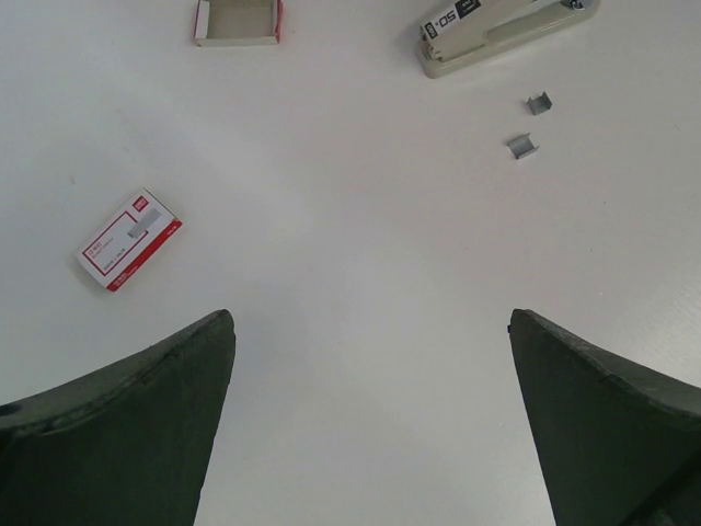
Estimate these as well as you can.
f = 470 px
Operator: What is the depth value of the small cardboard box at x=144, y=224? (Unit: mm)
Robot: 335
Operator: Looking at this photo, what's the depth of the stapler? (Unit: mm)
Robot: 341
